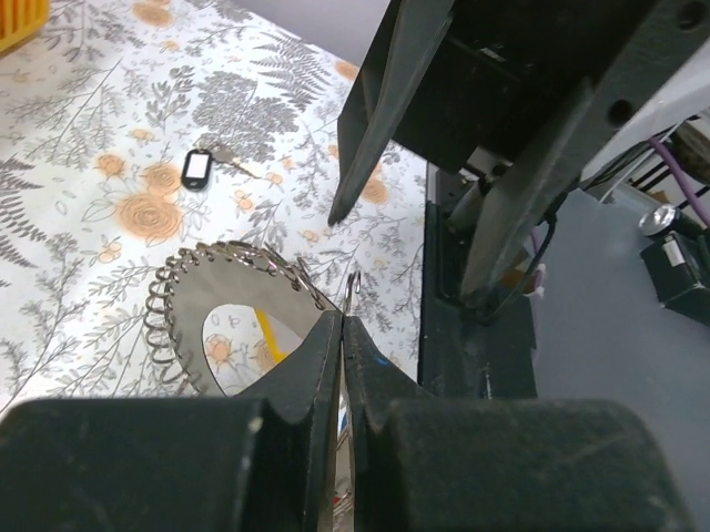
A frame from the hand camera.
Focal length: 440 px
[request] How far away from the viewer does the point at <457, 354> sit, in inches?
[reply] 14.9 in
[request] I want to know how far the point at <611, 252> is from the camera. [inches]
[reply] 23.7 in
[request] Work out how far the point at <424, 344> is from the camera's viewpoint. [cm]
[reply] 37.0 cm
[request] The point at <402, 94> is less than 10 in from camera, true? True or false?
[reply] true
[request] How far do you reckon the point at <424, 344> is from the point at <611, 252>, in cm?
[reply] 39.4 cm
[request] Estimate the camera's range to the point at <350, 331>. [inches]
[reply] 4.8 in
